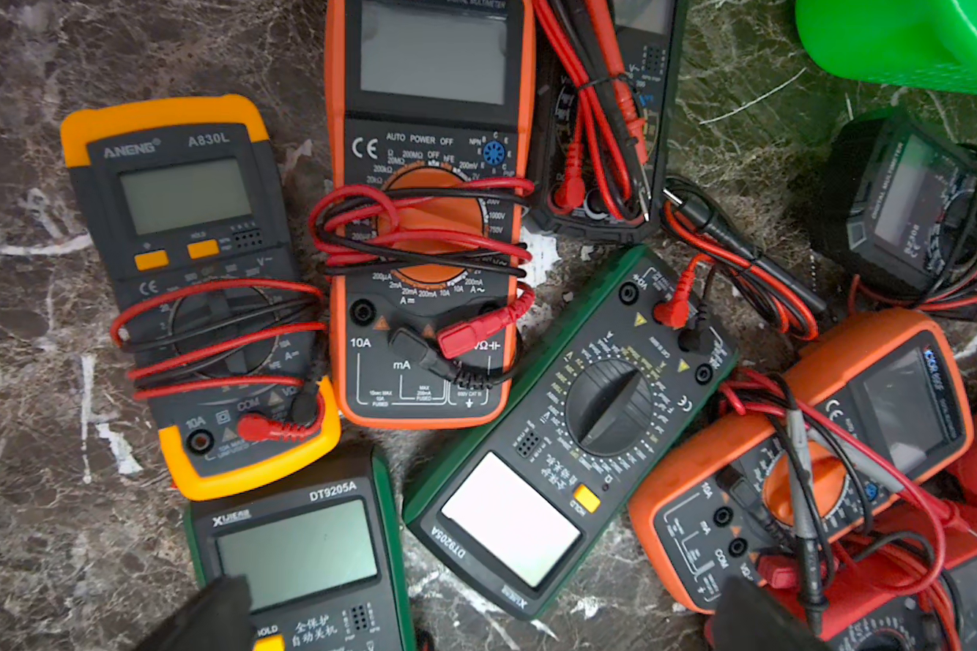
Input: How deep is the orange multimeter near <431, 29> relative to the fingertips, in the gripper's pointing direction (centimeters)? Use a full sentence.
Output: Measured along the approach axis, the fingertips are short of the orange multimeter near <431, 29> by 15.3 centimeters.
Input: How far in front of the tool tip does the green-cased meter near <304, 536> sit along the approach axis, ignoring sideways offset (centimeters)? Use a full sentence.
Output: Measured along the approach axis, the fingertips are short of the green-cased meter near <304, 536> by 9.1 centimeters.
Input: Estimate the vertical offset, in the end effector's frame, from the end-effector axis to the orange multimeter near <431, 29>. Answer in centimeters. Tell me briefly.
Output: It's 9.8 centimeters up in the gripper's frame.
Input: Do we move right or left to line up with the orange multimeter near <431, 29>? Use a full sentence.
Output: To reach the orange multimeter near <431, 29>, the hand has to go left.
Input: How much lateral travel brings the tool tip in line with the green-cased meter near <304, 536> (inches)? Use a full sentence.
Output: The lateral move that lines the hand up with the green-cased meter near <304, 536> is 3.0 inches left.
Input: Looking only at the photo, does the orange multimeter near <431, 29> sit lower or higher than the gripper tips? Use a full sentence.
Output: In the photo, the orange multimeter near <431, 29> appears higher than the gripper tips.
